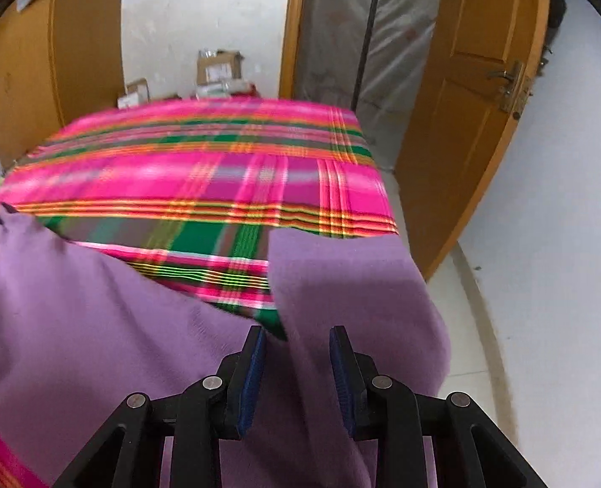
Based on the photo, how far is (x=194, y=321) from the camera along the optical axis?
127 mm

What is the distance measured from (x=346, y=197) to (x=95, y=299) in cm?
23.0

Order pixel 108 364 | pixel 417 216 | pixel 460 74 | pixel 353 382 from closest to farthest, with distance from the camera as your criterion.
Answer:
pixel 353 382
pixel 108 364
pixel 460 74
pixel 417 216

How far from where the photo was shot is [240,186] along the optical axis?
0.25m

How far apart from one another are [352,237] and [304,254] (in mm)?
51

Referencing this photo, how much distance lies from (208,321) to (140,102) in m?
1.53

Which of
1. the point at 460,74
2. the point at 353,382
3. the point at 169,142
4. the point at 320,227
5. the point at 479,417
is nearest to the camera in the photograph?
the point at 479,417

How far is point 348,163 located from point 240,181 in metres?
0.13

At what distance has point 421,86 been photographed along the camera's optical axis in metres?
1.31

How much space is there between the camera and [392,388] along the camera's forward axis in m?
0.07

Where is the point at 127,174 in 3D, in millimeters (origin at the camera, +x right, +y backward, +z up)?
(-212, -261, 91)

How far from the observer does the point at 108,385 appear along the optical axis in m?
0.09

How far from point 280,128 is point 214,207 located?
0.21m

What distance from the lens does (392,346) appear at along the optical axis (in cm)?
13.3

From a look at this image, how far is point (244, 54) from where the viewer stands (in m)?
1.06

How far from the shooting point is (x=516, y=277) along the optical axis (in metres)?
0.76

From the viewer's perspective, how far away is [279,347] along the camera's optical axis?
0.13 meters

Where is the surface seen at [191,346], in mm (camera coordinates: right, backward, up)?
(-56, -118, -52)

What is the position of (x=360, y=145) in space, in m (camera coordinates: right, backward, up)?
(0.090, -0.363, 0.149)

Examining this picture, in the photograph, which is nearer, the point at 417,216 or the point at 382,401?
the point at 382,401

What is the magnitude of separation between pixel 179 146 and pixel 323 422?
35.4 centimetres

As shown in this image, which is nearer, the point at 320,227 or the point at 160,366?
the point at 160,366
